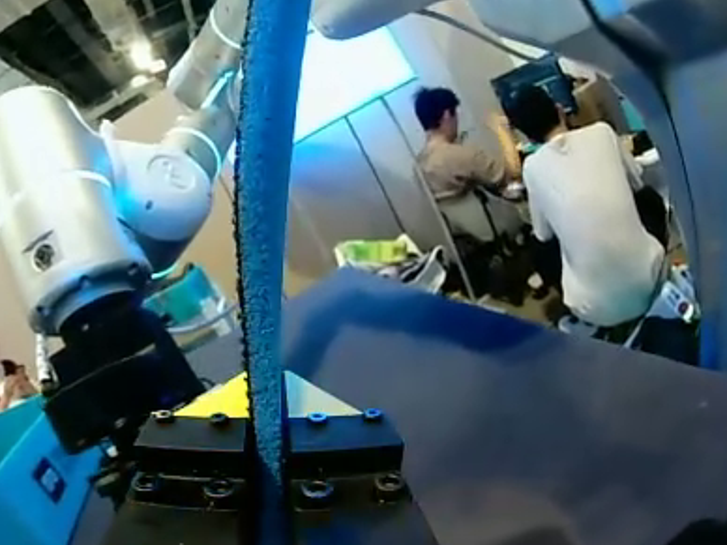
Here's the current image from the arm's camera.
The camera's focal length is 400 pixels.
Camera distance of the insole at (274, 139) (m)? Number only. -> 0.061
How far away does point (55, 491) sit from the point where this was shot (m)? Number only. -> 0.357
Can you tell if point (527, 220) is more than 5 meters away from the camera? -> nope
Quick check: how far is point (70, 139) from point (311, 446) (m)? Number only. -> 0.264
